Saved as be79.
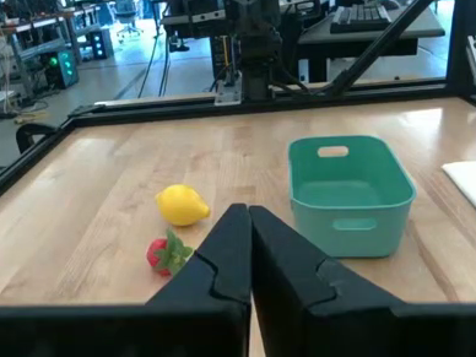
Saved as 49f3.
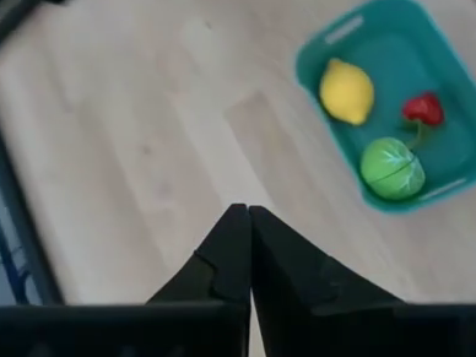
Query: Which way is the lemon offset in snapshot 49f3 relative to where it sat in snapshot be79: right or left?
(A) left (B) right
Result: B
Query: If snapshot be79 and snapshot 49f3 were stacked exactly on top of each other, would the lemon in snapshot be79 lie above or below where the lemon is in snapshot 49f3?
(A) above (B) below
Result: B
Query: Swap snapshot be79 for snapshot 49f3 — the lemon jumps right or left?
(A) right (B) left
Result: A
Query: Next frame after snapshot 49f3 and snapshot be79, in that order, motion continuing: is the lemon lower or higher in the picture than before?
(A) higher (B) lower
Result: B
